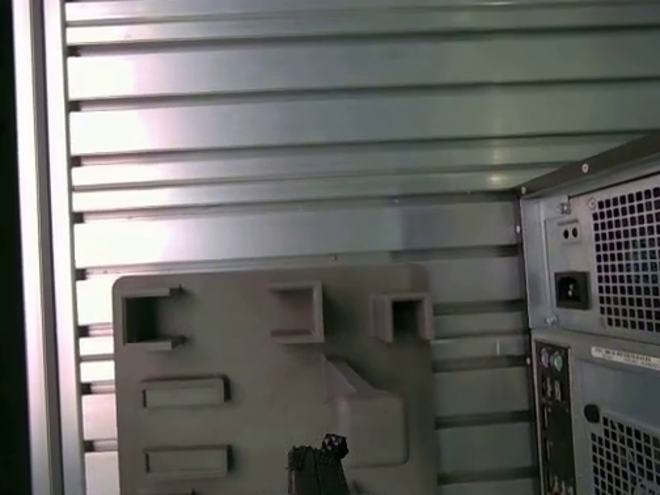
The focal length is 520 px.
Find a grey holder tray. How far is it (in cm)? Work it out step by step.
Location: (246, 423)
Endpoints: (117, 404), (434, 388)
Size in pixels = sqrt((434 - 117)**2 + (404 - 388)**2) = 317 px
Physical size ~ 21.8 cm
Distance = focal length * physical size / size in pixels = 520 * 21.8 / 317 = 35.8 cm
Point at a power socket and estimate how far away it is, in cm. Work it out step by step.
Location: (572, 288)
Endpoints: (572, 271), (572, 308)
Size in pixels = 308 - 271 = 37 px
Physical size ~ 2.3 cm
Distance = focal length * physical size / size in pixels = 520 * 2.3 / 37 = 32.3 cm
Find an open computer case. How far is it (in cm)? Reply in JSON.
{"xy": [631, 339], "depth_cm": 27.8}
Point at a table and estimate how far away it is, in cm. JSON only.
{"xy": [297, 117], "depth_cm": 36.9}
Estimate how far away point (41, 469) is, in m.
0.356
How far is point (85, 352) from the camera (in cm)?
36.0
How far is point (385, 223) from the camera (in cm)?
36.8
